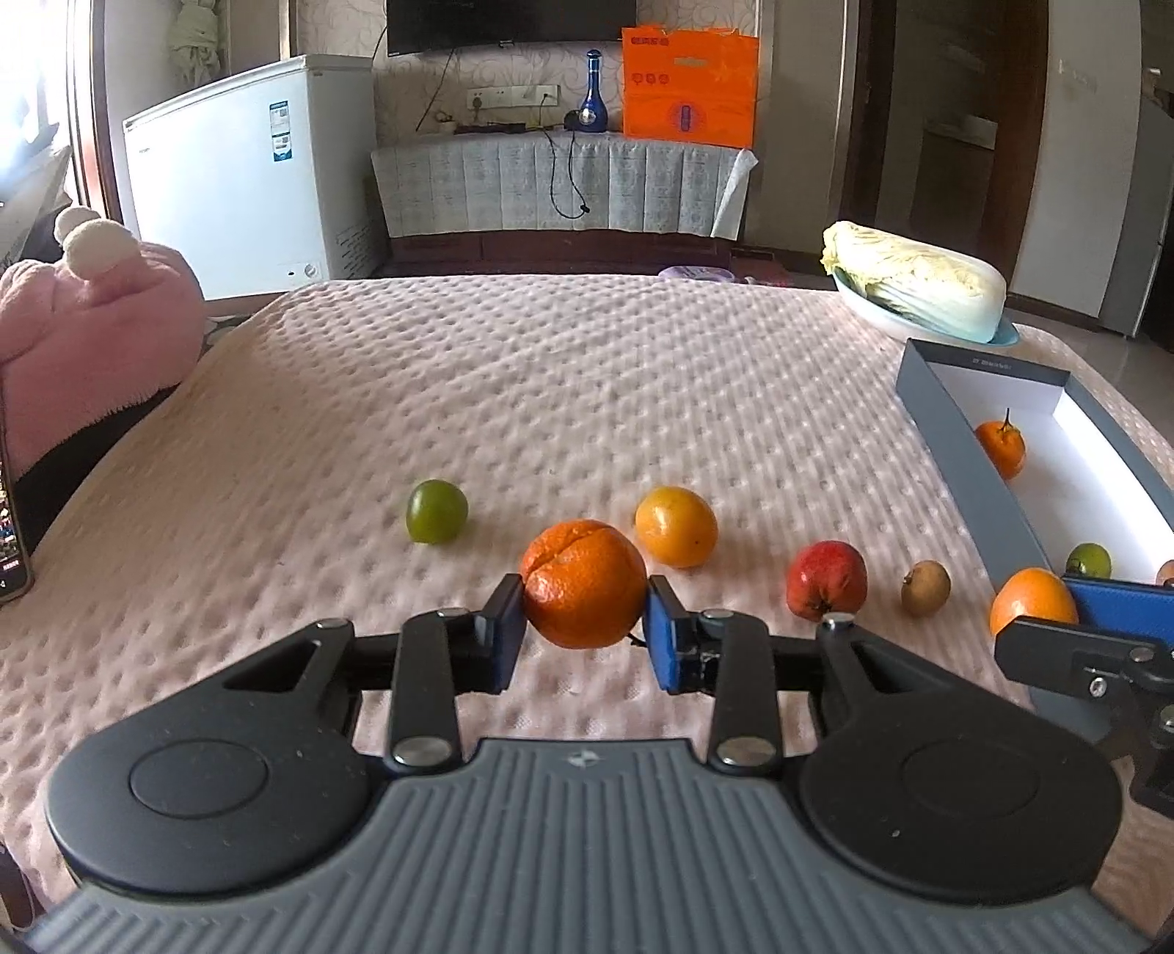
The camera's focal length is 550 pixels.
Prompt: If x runs from the photo's left edge rightward, is the yellow-orange fruit located at <676, 525>'s x minus the green fruit located at <437, 511>'s x negative?
[a] no
[b] yes
Response: a

Prompt: Looking through the camera, which side of the red fruit located at <826, 580> does the green fruit located at <437, 511> sit on, left or right?
[a] right
[b] left
Response: b

